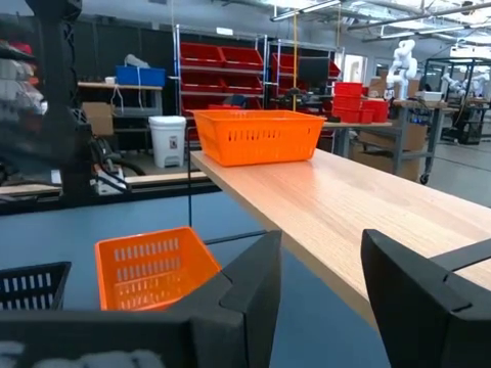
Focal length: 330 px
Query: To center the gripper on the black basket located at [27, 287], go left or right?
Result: Left
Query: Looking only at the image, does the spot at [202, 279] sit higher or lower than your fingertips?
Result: Lower
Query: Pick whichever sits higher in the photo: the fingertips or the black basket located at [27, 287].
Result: The fingertips
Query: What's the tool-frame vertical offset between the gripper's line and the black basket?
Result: Down: 15.8 cm
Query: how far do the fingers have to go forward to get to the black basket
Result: 17.7 cm
